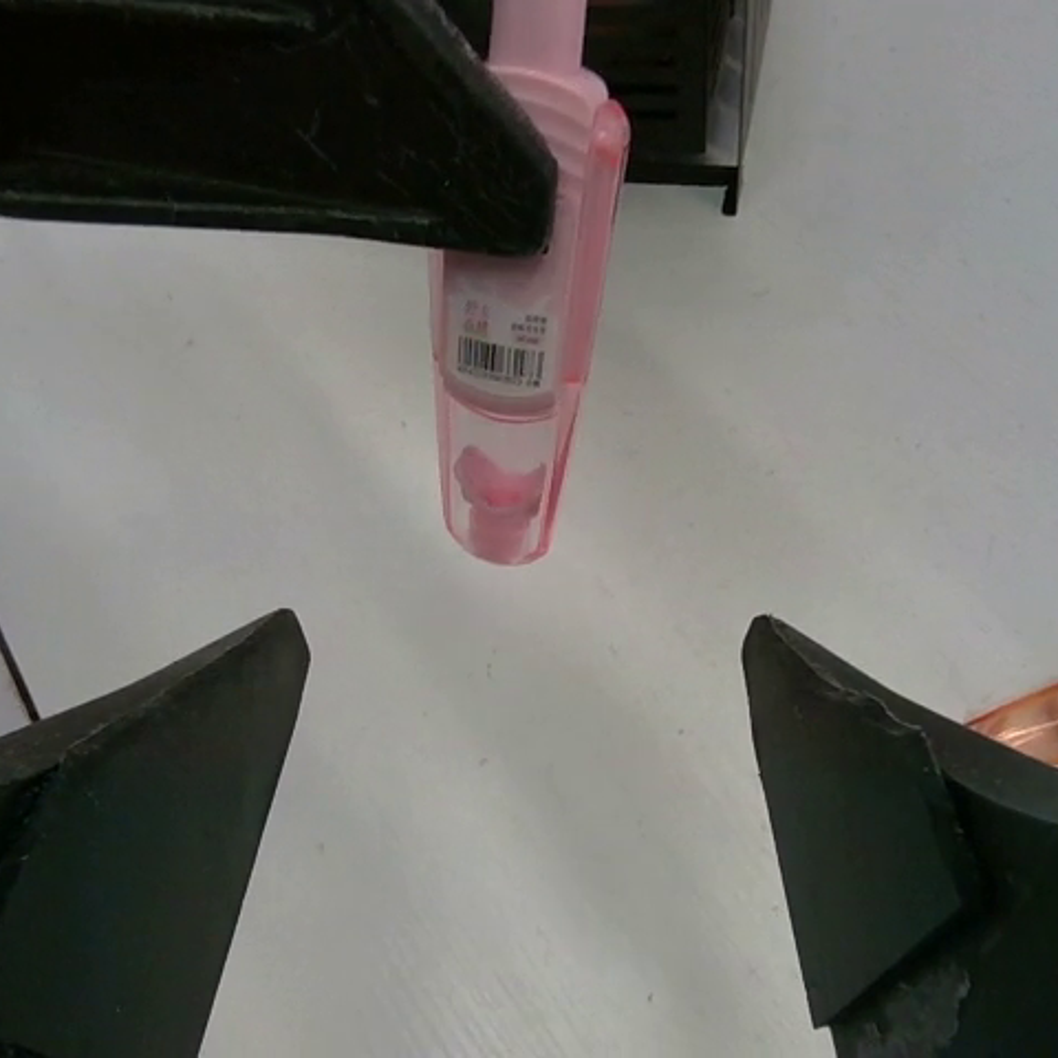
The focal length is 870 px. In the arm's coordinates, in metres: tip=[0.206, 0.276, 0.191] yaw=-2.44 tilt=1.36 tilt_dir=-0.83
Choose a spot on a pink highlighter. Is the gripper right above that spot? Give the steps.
Pink highlighter: at (510, 318)
Where the gripper would land: (610, 812)
Error right in the image ≈ 0.005 m (measured parallel to the ground, though from here the point appears left of the landing spot)
Error up in the image ≈ 0.032 m
Image right, in the arm's axes = (cos(yaw), sin(yaw)) = (cos(-2.44), sin(-2.44)) = (-0.764, -0.645)
Image up, in the arm's axes = (-sin(yaw), cos(yaw)) = (0.645, -0.764)
Move = error right · image right + error up · image up = 0.005 · (-0.764, -0.645) + 0.032 · (0.645, -0.764) = (0.017, -0.028) m
Goal = tip + move = (0.206, 0.276) + (0.017, -0.028) = (0.223, 0.248) m
Distance to move = √(0.017² + (-0.028)²) = 0.033 m
Lined up (within 0.02 m)? 0.033 ≥ 0.02, so no
